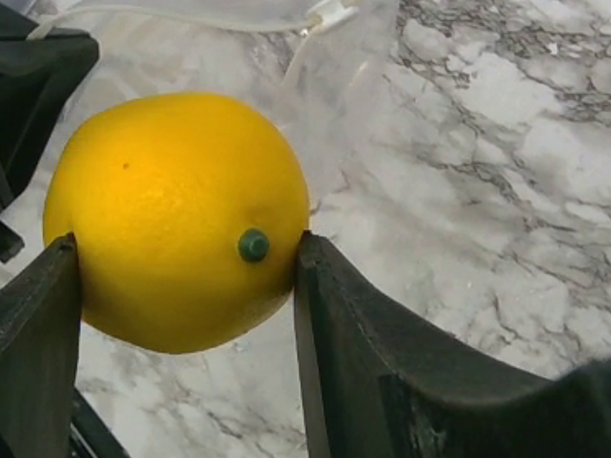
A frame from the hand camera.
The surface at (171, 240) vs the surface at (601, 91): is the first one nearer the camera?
yes
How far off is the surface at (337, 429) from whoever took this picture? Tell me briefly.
The surface at (337, 429) sits about 9.4 cm away.
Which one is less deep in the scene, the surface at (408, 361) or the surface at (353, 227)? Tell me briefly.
Looks like the surface at (408, 361).
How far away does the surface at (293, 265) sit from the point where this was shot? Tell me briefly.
Close to 14.4 cm.
